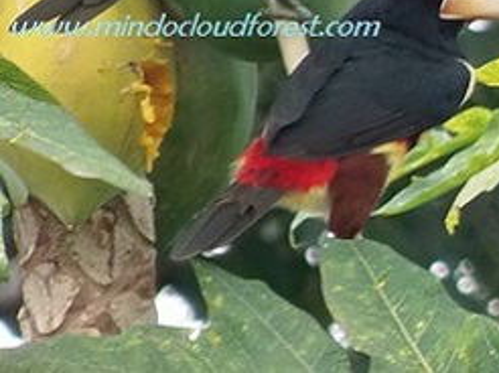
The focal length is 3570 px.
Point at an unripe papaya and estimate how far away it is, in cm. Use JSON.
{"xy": [201, 132], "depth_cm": 233.5}
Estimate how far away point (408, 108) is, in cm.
205.7
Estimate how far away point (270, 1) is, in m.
2.241
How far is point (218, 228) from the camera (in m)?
2.025
